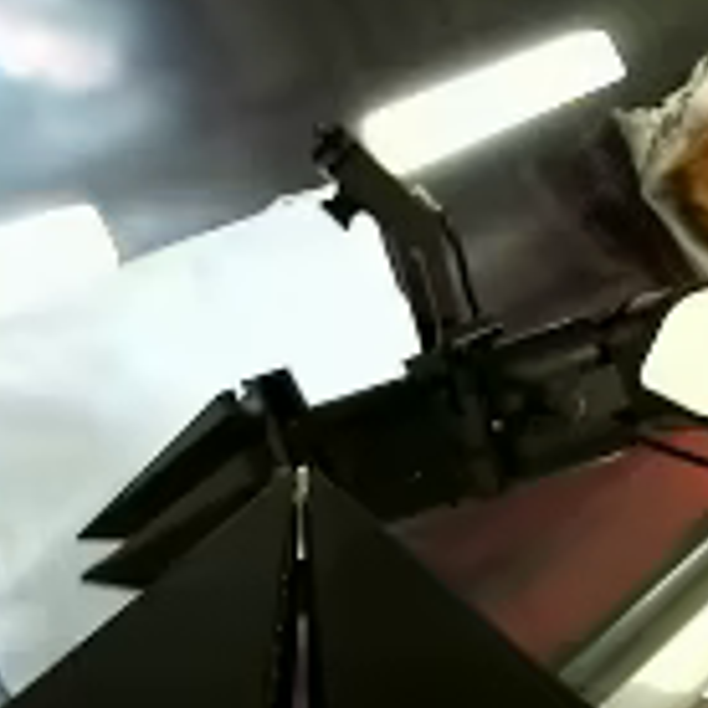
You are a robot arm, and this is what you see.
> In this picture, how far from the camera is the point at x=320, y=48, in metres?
0.727
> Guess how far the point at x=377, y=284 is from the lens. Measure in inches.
28.2
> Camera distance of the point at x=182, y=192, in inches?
25.5
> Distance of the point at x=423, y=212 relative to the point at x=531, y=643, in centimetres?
35.1
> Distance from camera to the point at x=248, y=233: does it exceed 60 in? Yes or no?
No
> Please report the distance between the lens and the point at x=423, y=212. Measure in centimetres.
48.6
